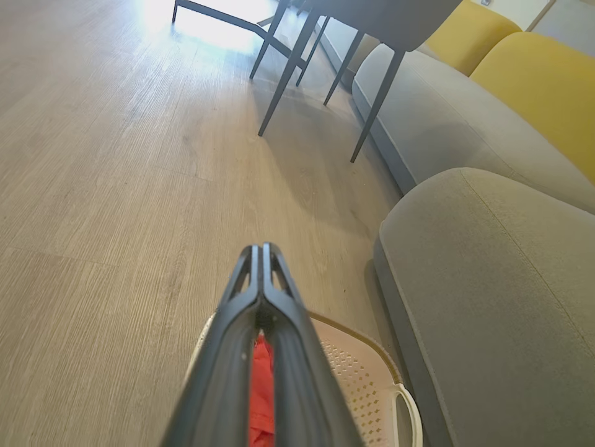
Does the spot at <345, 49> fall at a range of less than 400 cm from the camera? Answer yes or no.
yes
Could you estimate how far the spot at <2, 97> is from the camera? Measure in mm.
674 mm
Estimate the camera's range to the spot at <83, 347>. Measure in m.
0.423 m
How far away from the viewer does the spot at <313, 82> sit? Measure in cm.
166.1 cm
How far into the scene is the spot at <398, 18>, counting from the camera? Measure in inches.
34.1 in
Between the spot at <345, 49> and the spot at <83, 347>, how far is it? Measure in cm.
196.7 cm
